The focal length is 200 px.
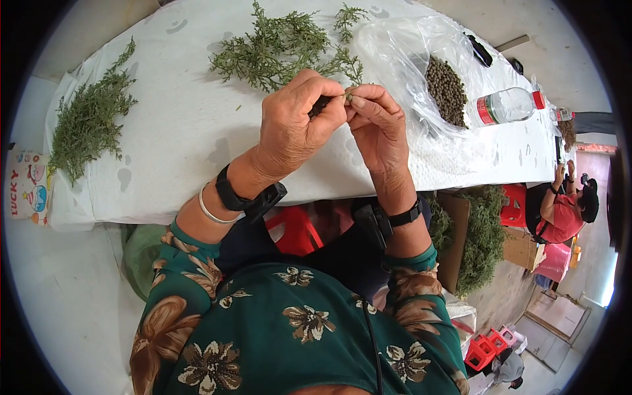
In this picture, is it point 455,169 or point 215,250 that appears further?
point 455,169

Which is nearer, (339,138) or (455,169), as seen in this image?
(339,138)

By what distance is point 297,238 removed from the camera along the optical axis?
0.69 meters

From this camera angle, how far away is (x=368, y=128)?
243mm

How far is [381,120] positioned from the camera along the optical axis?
19.8 centimetres

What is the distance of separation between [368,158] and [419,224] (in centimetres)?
13.7

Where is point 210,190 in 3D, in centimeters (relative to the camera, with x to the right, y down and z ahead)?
(-13.2, -1.5, 23.3)

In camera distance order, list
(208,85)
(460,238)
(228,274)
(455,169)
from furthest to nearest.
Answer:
(460,238)
(228,274)
(455,169)
(208,85)

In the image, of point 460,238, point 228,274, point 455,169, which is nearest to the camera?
point 455,169

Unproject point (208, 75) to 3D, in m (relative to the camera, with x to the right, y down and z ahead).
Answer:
(-0.182, -0.215, 0.260)

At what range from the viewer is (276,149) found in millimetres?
184

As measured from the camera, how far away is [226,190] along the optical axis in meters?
0.22

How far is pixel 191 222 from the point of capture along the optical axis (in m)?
0.24

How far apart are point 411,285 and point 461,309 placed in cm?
53.7

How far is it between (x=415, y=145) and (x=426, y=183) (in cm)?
7.7

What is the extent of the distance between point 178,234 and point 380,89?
33.8 centimetres

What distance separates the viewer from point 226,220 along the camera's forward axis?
0.826 feet

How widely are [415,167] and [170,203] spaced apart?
44.5 centimetres

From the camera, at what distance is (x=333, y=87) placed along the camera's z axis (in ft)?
0.55

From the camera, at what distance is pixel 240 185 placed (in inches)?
8.44

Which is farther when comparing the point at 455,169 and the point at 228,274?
the point at 228,274

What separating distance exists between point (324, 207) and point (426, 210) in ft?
2.30

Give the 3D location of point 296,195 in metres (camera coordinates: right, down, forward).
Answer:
(-0.028, -0.010, 0.315)
